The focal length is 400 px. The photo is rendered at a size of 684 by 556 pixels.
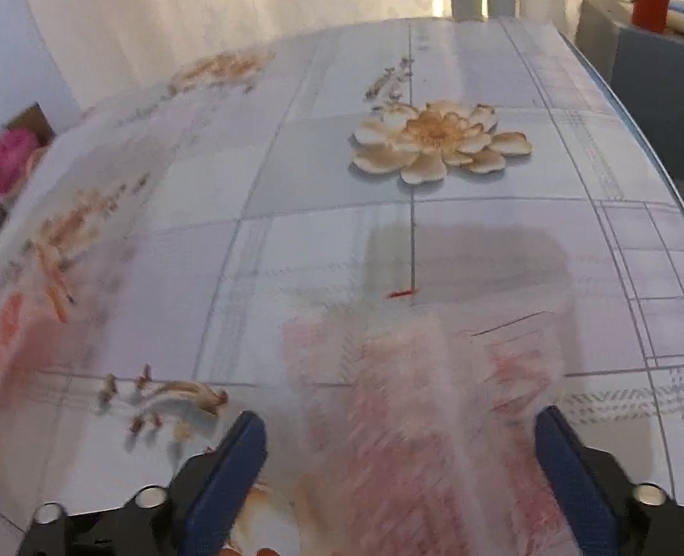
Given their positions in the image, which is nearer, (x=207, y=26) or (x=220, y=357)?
(x=220, y=357)

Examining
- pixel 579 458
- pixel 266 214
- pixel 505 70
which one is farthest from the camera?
pixel 505 70

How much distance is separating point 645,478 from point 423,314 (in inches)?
4.42

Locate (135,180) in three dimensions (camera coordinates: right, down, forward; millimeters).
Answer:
(-177, -85, 299)

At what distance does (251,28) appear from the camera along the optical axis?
921 millimetres

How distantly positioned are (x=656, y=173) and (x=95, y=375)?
1.152 feet

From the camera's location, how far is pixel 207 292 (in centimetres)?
19.9

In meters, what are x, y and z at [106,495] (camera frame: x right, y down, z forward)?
(-0.115, 0.095, 0.142)

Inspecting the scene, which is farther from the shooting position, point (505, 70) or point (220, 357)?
point (505, 70)

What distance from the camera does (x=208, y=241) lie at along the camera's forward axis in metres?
0.223

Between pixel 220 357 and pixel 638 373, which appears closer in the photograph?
pixel 638 373

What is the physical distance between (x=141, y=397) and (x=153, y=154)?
23.4cm

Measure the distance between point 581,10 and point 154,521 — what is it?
3.761 ft

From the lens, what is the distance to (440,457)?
0.411 feet

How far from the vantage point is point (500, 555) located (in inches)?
3.88

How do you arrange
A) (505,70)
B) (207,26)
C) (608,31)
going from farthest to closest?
(207,26)
(608,31)
(505,70)

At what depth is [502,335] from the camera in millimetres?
148

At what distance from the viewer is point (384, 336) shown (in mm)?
160

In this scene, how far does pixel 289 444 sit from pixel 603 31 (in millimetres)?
962

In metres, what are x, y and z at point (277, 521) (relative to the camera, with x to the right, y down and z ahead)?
(-0.026, 0.086, 0.123)

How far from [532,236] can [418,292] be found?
0.208ft

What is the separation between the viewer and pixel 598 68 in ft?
2.242

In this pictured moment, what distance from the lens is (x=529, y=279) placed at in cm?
16.1
